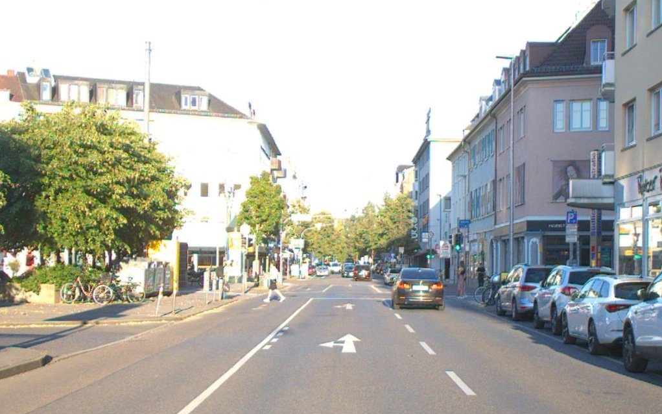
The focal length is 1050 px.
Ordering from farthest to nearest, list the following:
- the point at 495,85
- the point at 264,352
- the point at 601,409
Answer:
1. the point at 495,85
2. the point at 264,352
3. the point at 601,409

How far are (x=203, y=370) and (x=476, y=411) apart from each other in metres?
5.79

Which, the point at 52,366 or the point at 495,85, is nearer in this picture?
the point at 52,366

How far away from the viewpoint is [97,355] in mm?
18943

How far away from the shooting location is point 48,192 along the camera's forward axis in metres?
37.9

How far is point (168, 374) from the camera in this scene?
15.2 meters

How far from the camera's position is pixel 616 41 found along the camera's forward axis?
36.9 metres

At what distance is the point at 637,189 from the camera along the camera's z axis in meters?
33.9

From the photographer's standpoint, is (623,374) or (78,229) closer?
(623,374)

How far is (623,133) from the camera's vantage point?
3593 centimetres

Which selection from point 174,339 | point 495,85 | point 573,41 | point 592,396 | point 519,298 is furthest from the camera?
point 495,85

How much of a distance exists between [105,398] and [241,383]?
205 cm

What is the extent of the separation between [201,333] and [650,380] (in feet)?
44.0

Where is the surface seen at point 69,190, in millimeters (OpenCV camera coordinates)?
(-9419, -562, 38363)

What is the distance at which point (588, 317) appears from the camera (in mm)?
19977

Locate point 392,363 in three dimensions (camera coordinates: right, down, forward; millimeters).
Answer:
(976, 2364, 16487)

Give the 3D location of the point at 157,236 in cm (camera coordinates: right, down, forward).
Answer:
(-808, 133, 4927)

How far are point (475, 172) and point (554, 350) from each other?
198 ft

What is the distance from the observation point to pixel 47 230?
37.8 meters

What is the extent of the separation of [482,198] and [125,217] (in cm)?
3663

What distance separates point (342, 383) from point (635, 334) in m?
5.18

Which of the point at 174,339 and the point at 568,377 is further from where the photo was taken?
the point at 174,339

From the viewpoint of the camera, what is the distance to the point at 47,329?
26357 millimetres
